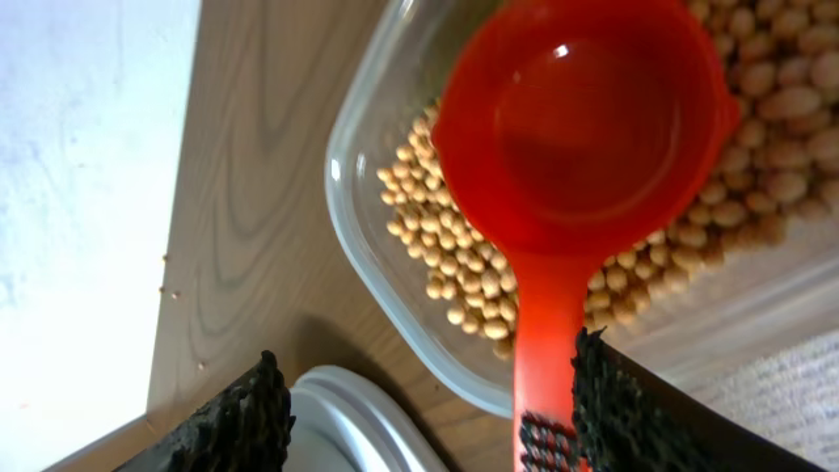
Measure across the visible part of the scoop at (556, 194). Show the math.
Physical size: about 5.9 cm
Edge pixels: (434, 129), (639, 239)
Size in the image = sqrt((639 - 434)^2 + (239 - 129)^2) = 233 px
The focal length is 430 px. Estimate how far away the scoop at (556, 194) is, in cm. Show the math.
Depth = focal length * physical size / size in the image = 430 * 5.9 / 233 = 10.9 cm
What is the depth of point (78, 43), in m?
0.27
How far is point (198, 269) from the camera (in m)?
0.45
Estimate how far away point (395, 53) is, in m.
0.12
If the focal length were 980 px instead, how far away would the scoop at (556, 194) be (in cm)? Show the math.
Depth = focal length * physical size / size in the image = 980 * 5.9 / 233 = 24.8 cm
